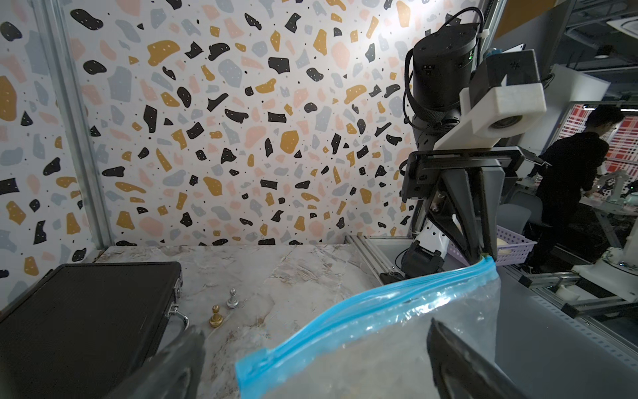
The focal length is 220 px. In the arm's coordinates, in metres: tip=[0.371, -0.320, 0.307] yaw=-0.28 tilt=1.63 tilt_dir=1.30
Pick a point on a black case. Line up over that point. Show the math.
Black case: pixel (83, 327)
Spot straight below the gripper: (315, 334)
Offset right in the picture ≈ -0.311 m
Offset up in the picture ≈ 0.166 m
Picture right, in the arm's axes = (cos(yaw), sin(yaw)) = (cos(-0.28), sin(-0.28)) = (0.961, -0.276)
Picture up, in the arm's axes = (-sin(yaw), cos(yaw)) = (0.276, 0.961)
Move = offset right × picture right + offset up × picture up = -0.311 × (0.961, -0.276) + 0.166 × (0.276, 0.961) = (-0.253, 0.245) m
Goal = tip + move = (0.371, -0.320) + (-0.253, 0.245) = (0.118, -0.075) m
Distance to move = √((-0.253)² + 0.245²) = 0.352 m
Already lined up (within 0.02 m)? 0.352 ≥ 0.02, so no
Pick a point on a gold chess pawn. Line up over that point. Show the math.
Gold chess pawn: pixel (216, 320)
Spot straight below the gripper: (315, 334)
Offset right in the picture ≈ -0.156 m
Offset up in the picture ≈ 0.245 m
Picture right, in the arm's axes = (cos(yaw), sin(yaw)) = (cos(-0.28), sin(-0.28)) = (0.961, -0.276)
Picture up, in the arm's axes = (-sin(yaw), cos(yaw)) = (0.276, 0.961)
Move = offset right × picture right + offset up × picture up = -0.156 × (0.961, -0.276) + 0.245 × (0.276, 0.961) = (-0.082, 0.279) m
Goal = tip + move = (0.371, -0.320) + (-0.082, 0.279) = (0.289, -0.041) m
Distance to move = √((-0.082)² + 0.279²) = 0.291 m
Already lined up (within 0.02 m)? 0.291 ≥ 0.02, so no
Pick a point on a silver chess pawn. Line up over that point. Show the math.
Silver chess pawn: pixel (233, 301)
Spot straight below the gripper: (315, 334)
Offset right in the picture ≈ -0.138 m
Offset up in the picture ≈ 0.293 m
Picture right, in the arm's axes = (cos(yaw), sin(yaw)) = (cos(-0.28), sin(-0.28)) = (0.961, -0.276)
Picture up, in the arm's axes = (-sin(yaw), cos(yaw)) = (0.276, 0.961)
Move = offset right × picture right + offset up × picture up = -0.138 × (0.961, -0.276) + 0.293 × (0.276, 0.961) = (-0.052, 0.320) m
Goal = tip + move = (0.371, -0.320) + (-0.052, 0.320) = (0.319, 0.000) m
Distance to move = √((-0.052)² + 0.320²) = 0.324 m
Already lined up (within 0.02 m)? 0.324 ≥ 0.02, so no
